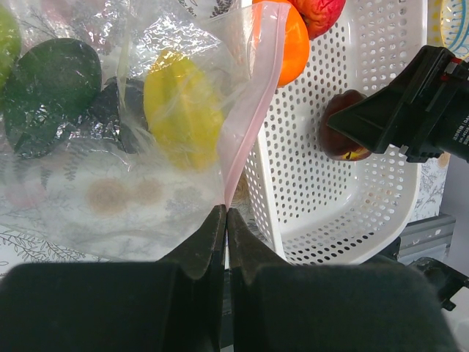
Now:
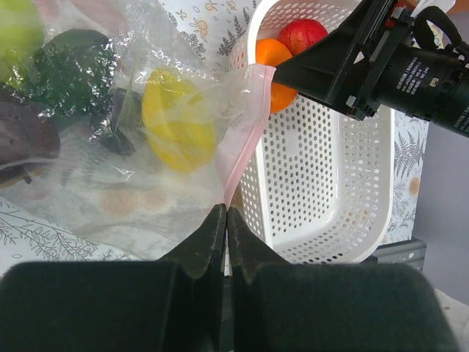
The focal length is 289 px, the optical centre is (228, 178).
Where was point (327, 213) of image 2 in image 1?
[344, 195]
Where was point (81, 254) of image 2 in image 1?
[73, 256]
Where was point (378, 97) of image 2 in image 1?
moved
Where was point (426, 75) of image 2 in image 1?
moved
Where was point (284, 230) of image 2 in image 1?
[297, 216]
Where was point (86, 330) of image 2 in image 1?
on the gripper
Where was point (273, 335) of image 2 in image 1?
on the gripper
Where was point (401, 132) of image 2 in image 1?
hidden
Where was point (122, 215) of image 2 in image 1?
[114, 213]
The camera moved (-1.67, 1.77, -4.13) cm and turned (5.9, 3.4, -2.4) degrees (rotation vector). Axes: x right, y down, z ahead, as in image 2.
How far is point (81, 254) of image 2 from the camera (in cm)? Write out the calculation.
Same point in image 1: (73, 256)
Lens distortion: small
Without the rotation = (73, 256) rotated by (-5.9, -3.4, 2.4) degrees = (40, 285)
Shift in x = 40 - 81 = -41 px
Pixels from centre = 40 - 228 = -188 px
Depth = (focal length * move right - pixels from centre * move ahead) / shift = (289 * (-1.67) - (-188) * (-4.13)) / (-41) = (-482.63 - 776.44) / (-41) = -1259.07 / (-41) = 30.7 cm
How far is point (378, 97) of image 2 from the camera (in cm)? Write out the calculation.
Same point in image 1: it moved, so can't triangulate
Depth: about 27.3 cm
